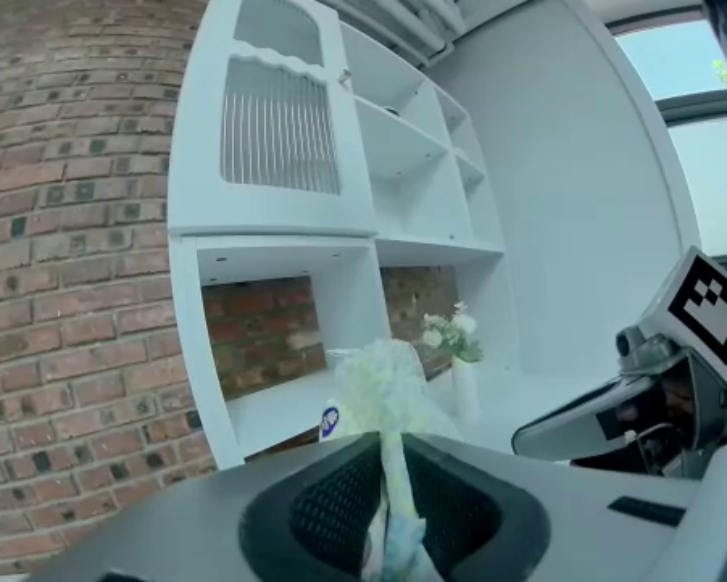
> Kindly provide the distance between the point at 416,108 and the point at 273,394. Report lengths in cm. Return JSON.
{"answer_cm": 97.8}
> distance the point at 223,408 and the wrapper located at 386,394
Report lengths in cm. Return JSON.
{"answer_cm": 22.9}
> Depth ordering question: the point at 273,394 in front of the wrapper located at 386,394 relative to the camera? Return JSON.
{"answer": false}
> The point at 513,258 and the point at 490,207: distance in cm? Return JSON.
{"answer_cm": 22.7}
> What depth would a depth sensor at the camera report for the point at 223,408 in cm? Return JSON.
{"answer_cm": 23.9}
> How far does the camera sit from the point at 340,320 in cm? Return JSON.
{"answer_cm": 50.3}
